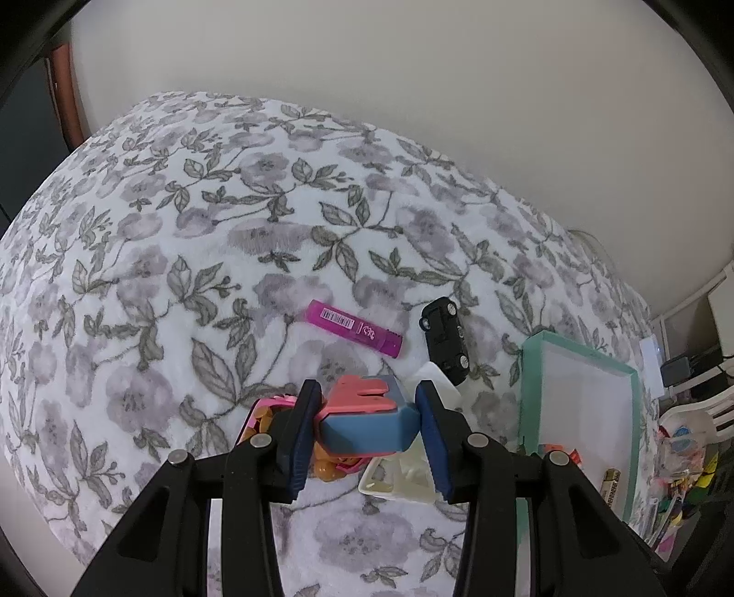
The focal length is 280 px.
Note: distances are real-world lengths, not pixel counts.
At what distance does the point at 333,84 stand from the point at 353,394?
0.48 metres

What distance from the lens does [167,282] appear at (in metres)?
0.21

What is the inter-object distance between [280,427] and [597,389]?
1.193 feet

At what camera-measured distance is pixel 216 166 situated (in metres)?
0.28

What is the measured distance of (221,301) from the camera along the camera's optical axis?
213 millimetres

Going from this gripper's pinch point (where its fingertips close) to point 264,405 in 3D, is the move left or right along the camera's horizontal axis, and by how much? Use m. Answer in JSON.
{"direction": "left", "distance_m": 0.067}

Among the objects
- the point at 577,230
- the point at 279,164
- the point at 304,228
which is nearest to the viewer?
the point at 304,228

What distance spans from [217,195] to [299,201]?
95 millimetres

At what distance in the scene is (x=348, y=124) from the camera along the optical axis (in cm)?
36.6

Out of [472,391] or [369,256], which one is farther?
[369,256]

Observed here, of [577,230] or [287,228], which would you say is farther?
[577,230]

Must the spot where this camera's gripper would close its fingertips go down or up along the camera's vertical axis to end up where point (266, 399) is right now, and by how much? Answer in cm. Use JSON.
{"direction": "down", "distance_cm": 2.3}

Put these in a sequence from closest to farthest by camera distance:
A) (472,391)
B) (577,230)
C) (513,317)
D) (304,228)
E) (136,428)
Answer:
(136,428), (472,391), (304,228), (513,317), (577,230)

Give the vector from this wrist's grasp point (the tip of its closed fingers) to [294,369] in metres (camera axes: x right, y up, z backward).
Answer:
(-0.053, -0.006, -0.074)

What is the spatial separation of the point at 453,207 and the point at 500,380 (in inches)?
8.33

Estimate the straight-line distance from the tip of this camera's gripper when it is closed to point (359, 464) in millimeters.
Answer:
64

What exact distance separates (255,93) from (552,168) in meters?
0.54

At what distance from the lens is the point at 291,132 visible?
331 mm

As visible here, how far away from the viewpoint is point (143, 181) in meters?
0.25

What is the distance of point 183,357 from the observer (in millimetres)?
186

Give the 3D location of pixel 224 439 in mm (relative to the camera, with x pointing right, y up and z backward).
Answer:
(-101, -88, -170)

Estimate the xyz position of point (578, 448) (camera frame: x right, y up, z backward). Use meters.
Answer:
(0.233, -0.146, -0.218)

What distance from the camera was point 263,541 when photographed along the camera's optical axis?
4.4 centimetres

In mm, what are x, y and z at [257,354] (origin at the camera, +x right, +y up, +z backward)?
(-82, -30, -203)

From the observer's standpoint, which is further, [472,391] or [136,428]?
[472,391]

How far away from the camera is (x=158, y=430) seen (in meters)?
0.16

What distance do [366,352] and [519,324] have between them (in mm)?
171
